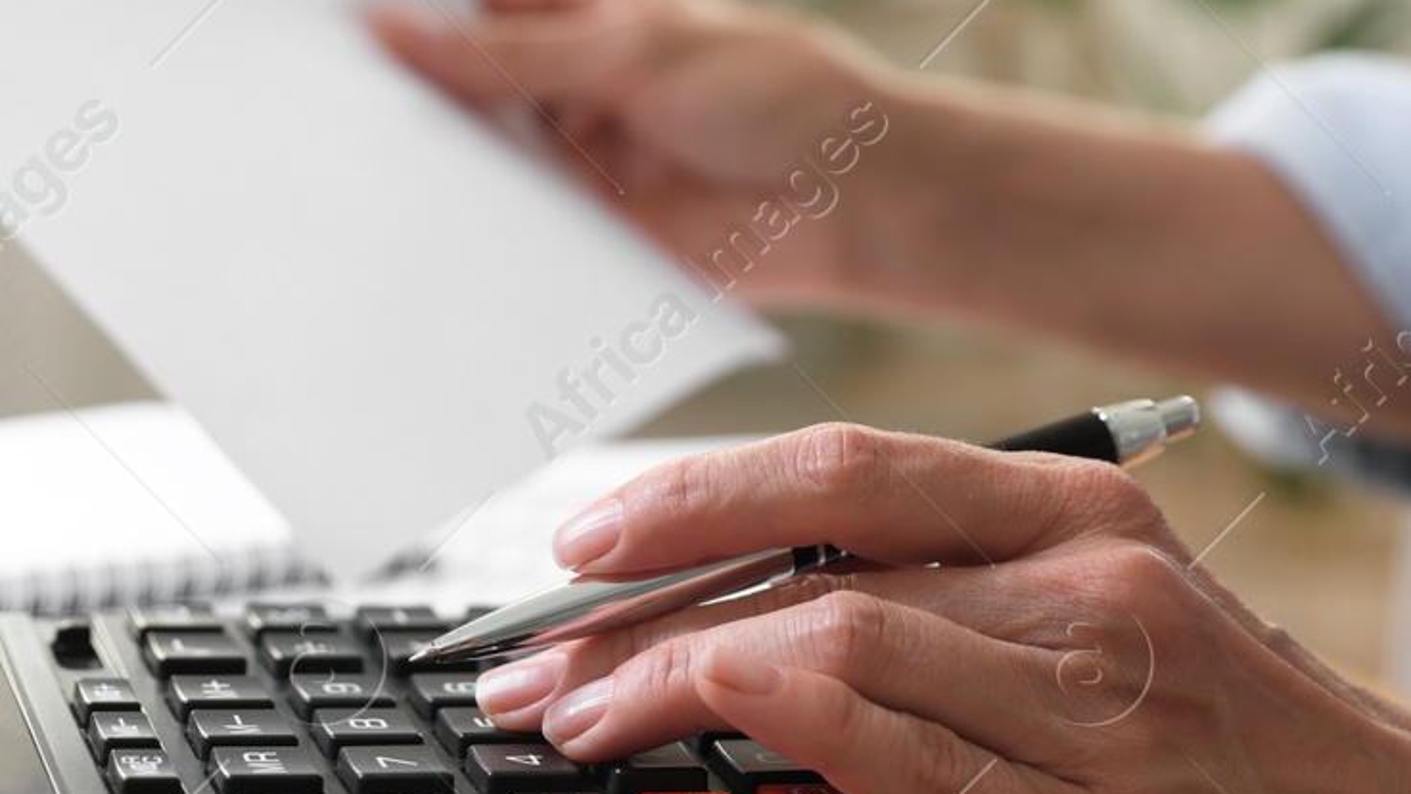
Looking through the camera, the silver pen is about 477 mm away.
